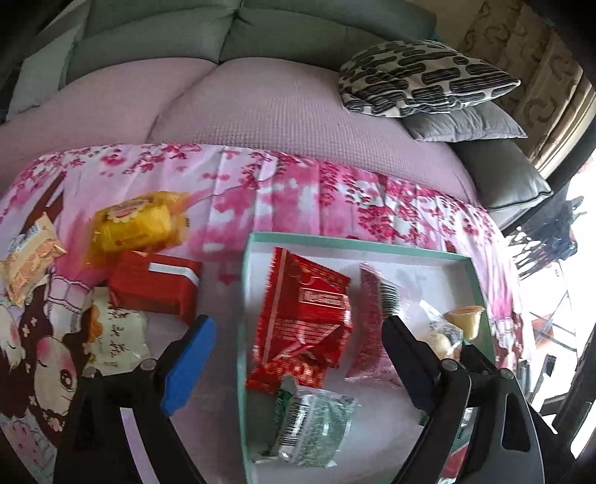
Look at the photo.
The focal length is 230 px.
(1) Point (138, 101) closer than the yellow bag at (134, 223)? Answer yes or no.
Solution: no
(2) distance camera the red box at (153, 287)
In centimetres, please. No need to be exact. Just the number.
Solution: 14
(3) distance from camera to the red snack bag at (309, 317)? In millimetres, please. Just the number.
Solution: 129
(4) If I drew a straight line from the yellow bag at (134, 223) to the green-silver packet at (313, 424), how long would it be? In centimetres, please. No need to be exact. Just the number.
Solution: 20
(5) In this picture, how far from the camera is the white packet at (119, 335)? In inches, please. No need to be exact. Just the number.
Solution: 5
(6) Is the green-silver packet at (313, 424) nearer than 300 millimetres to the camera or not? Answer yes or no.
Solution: yes
